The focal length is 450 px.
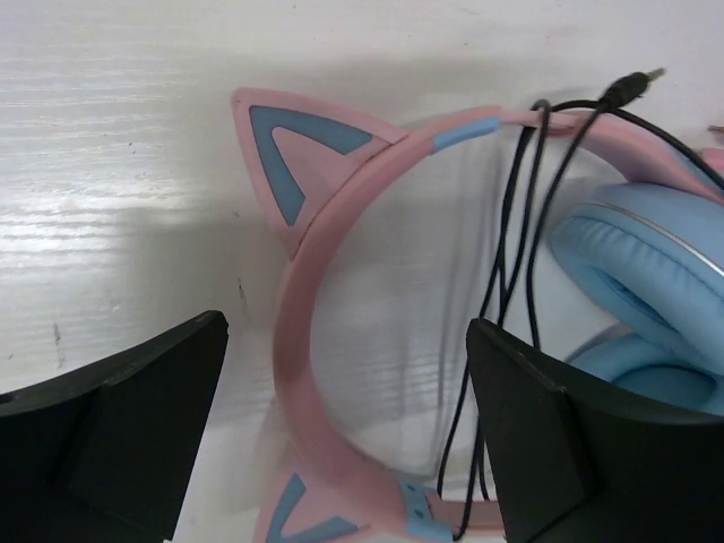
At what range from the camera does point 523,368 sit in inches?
3.90

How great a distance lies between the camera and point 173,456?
0.112 meters

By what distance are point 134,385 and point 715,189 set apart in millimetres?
183

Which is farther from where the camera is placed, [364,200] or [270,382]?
[270,382]

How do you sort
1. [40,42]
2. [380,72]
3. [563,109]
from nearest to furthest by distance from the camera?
[40,42], [380,72], [563,109]

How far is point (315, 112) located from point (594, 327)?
0.174 m

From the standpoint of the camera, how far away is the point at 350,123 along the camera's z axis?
0.441 ft

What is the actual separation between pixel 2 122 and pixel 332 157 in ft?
0.334

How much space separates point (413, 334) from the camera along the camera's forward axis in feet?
0.627

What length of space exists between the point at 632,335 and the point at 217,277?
0.185 meters

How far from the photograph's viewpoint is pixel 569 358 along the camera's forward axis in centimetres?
22.0

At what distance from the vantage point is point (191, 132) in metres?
0.151

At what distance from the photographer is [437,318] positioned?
19.3cm

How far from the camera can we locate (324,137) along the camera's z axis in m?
0.135

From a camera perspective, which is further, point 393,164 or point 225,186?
point 225,186

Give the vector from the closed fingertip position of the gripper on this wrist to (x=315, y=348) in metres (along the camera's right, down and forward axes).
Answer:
(-0.013, 0.013, 0.030)

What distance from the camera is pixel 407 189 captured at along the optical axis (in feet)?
0.584

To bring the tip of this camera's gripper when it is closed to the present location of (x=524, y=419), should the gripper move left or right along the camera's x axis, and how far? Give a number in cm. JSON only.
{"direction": "right", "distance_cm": 4.2}

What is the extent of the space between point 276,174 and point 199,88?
45 millimetres

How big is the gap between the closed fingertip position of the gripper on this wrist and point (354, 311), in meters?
0.032

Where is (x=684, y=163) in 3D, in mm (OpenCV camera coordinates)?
(109, -38, 149)

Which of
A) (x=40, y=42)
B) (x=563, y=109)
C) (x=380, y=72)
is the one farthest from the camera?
(x=563, y=109)

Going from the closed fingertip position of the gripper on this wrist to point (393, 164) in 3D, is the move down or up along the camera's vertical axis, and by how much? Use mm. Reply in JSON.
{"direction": "up", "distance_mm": 51}

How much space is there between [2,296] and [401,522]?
0.541 feet

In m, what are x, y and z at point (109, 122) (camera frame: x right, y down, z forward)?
(-0.083, -0.050, 0.144)

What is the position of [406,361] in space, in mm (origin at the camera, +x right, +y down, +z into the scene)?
(19, 37, 193)

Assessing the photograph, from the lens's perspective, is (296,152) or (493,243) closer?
(296,152)
